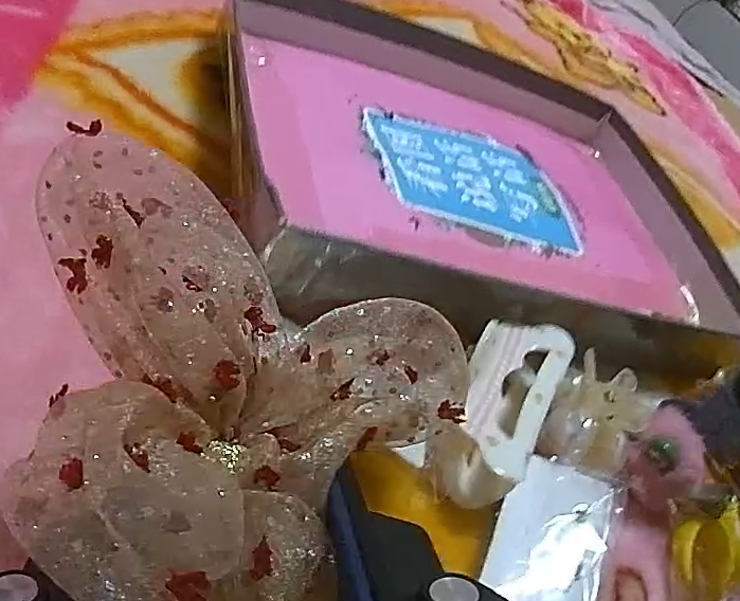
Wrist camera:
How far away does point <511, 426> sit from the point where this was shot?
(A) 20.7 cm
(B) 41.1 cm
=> A
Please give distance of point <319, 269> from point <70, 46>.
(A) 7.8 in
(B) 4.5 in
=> A
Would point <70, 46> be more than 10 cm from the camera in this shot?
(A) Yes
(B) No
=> A
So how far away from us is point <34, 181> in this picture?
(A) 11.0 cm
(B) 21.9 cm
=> B
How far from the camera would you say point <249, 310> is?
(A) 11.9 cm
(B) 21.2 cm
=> A
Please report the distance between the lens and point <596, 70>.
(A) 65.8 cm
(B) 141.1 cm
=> A
